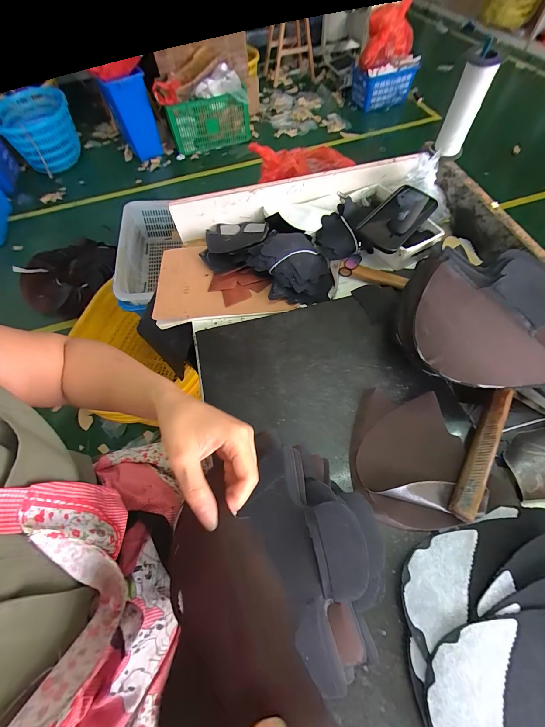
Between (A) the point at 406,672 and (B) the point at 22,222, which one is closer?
(A) the point at 406,672

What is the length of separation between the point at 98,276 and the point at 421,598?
5.568ft

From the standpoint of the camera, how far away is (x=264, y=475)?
0.303m

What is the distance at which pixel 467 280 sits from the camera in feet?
1.224

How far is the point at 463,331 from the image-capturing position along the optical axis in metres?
0.350

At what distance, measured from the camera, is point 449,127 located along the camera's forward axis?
48.2 cm

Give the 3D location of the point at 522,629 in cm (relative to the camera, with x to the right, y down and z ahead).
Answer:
(22.8, 24.2, 26.0)

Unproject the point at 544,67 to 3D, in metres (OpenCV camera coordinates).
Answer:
(1.642, -1.782, 1.724)

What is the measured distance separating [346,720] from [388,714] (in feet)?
0.125

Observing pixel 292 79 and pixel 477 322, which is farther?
pixel 292 79

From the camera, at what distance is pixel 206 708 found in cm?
17.2

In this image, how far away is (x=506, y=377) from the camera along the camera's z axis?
322 millimetres

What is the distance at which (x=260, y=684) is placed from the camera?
0.161m

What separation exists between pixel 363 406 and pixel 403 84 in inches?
81.34

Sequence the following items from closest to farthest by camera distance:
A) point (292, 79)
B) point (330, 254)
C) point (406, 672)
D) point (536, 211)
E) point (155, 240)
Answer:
point (406, 672), point (330, 254), point (155, 240), point (536, 211), point (292, 79)

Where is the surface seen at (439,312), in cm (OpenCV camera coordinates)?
(21.2, -6.4, 36.2)

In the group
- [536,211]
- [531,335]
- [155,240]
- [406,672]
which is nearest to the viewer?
[406,672]

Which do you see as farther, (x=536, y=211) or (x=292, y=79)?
(x=292, y=79)

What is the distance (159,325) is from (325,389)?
1.028 ft

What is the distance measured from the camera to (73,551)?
0.215m

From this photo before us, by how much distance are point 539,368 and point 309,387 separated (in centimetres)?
26.6

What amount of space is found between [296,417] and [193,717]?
0.273 m

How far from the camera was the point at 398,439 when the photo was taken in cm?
36.3
